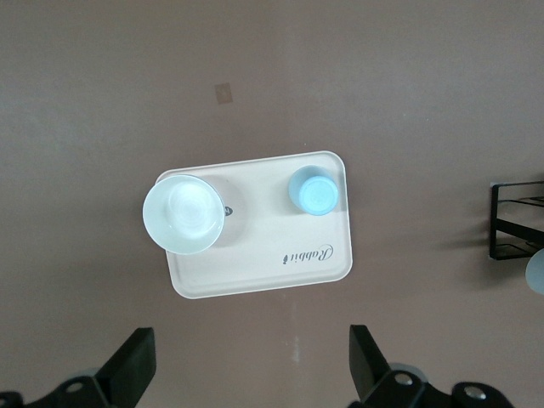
**The spot at pixel (330, 105) is how far from the camera? Use millimetres. Digits only.**
517

**Which has more distance from the camera: the spot at pixel (388, 361) or the spot at pixel (50, 48)?**
spot at pixel (388, 361)

**Which one is less deep in the scene, the spot at pixel (303, 90) or the spot at pixel (520, 311)?**
spot at pixel (303, 90)

**Estimate the camera's range to the spot at pixel (483, 178). Use millimetres. Digits only.**
545

**Give me the depth of the spot at pixel (7, 263). Use millimetres. Digits only.**
549

